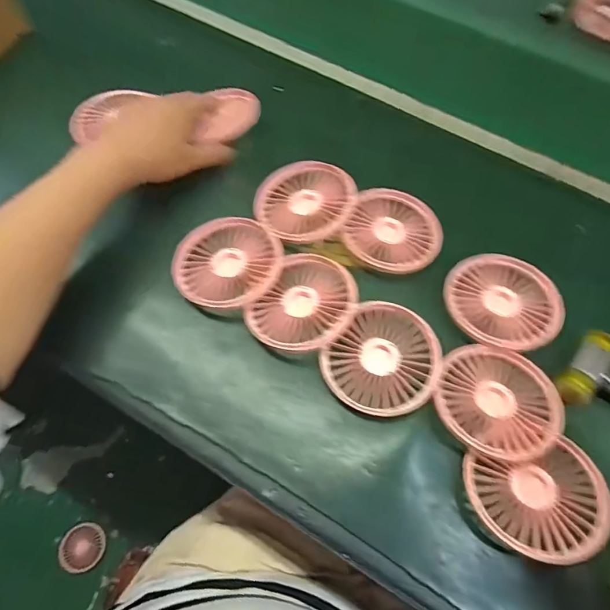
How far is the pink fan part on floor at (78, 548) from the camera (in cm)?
90.9
